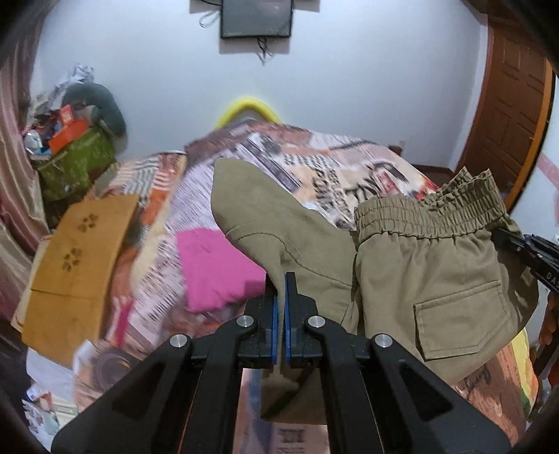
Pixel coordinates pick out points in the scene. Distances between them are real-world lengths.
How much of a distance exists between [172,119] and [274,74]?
2.316 ft

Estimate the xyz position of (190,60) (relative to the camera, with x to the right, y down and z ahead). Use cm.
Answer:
(-53.7, -96.8, 90.1)

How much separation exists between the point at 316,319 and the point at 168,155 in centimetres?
85.5

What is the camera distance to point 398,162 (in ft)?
1.72

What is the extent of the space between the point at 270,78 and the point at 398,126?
1.08 meters

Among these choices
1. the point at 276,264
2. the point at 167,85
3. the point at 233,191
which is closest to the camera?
the point at 276,264

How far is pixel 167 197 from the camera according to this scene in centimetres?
52.8

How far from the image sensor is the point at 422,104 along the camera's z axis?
4.205ft

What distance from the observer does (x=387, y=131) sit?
4.751ft

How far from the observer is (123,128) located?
1.03m

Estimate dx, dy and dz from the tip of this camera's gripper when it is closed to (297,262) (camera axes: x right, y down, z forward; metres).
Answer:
(0.010, -0.011, 0.003)

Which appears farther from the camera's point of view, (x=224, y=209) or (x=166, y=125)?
(x=166, y=125)

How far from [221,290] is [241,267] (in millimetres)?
53

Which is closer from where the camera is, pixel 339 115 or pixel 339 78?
pixel 339 78

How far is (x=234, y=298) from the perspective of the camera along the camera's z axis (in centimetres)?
30.0

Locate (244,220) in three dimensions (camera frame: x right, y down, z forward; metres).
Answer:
(-0.022, -0.002, 0.126)

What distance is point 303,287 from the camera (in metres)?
0.13

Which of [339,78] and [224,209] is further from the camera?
[339,78]

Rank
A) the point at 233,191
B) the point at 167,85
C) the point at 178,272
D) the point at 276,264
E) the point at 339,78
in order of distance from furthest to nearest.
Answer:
the point at 339,78 > the point at 167,85 > the point at 178,272 > the point at 233,191 > the point at 276,264

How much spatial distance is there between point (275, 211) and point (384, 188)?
0.45 meters

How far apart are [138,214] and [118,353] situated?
1.671ft

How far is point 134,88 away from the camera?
2.970 ft

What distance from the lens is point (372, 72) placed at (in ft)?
3.61

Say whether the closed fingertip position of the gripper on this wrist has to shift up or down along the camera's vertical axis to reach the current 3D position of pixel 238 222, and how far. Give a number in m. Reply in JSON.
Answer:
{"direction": "up", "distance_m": 0.036}

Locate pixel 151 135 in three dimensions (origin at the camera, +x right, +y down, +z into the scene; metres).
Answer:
(-0.879, -0.604, 1.162)

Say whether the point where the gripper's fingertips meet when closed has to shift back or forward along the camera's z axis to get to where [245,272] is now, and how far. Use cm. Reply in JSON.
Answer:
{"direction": "forward", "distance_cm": 20.1}

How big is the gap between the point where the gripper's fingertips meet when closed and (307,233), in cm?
3.9
